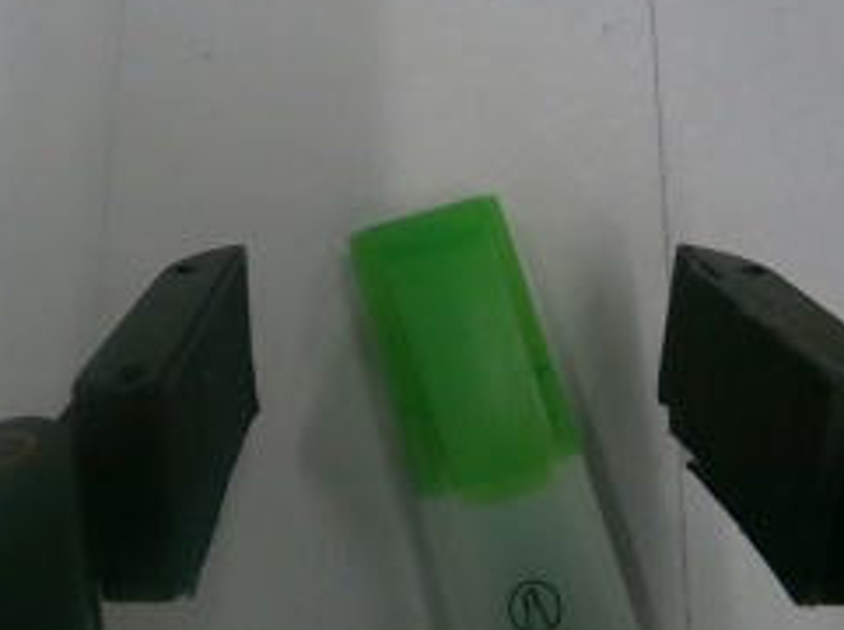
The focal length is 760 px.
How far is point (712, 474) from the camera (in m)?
0.085
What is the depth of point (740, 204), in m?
0.117
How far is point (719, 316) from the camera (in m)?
0.081
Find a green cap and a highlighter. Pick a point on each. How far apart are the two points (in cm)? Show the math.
Green cap: pixel (467, 362), depth ≈ 10.1 cm
Highlighter: pixel (530, 582), depth ≈ 9.7 cm
Difference across the image ≈ 2.9 cm
Depth difference = 10.1 − 9.7 = 0.4 cm
Distance = √(difference across the image² + depth difference²) = √(2.9² + 0.4²) = 2.9 cm
